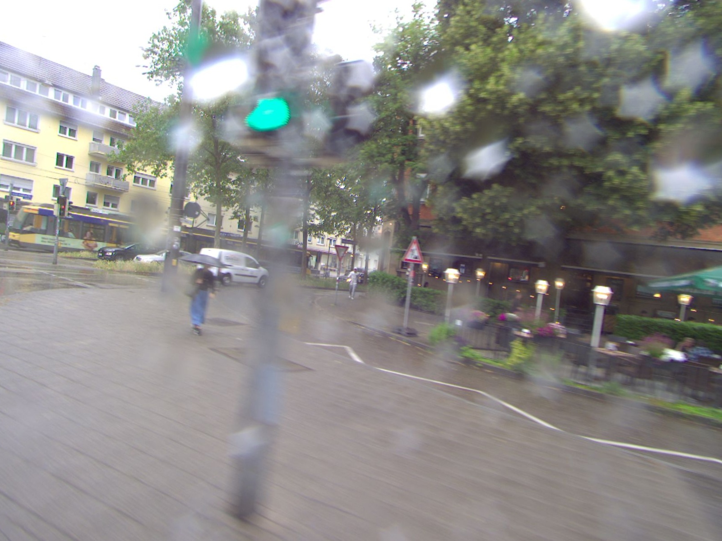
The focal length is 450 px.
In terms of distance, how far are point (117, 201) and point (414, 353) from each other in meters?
41.4

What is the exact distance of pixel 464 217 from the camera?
1443cm

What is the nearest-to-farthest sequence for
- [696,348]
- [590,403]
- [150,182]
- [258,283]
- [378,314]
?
1. [590,403]
2. [696,348]
3. [378,314]
4. [258,283]
5. [150,182]

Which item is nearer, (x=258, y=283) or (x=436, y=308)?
(x=436, y=308)

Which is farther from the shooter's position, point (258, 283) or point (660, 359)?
point (258, 283)

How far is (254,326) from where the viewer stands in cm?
1094

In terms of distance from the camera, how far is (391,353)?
10.8m

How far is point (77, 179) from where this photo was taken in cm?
3991

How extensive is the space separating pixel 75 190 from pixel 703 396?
4608 centimetres

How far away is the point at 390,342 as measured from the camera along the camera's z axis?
12.8 metres

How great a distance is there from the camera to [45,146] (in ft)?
124

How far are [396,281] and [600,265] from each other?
337 inches

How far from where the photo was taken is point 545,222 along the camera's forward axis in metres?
17.2

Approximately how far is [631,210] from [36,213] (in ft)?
109

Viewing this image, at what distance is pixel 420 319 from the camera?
18.7 m

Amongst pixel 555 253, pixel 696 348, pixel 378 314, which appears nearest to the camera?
pixel 696 348

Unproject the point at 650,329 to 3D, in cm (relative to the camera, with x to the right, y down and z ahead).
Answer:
(922, 183, 1470)

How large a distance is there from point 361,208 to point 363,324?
6028 mm

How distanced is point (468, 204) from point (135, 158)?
780 inches

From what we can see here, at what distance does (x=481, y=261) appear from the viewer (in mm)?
23546

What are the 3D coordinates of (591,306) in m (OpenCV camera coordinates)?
(10.89, 1.68, 21.67)

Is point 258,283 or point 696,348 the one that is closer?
point 696,348

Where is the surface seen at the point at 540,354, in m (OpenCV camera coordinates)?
(4.67, 2.11, 11.81)
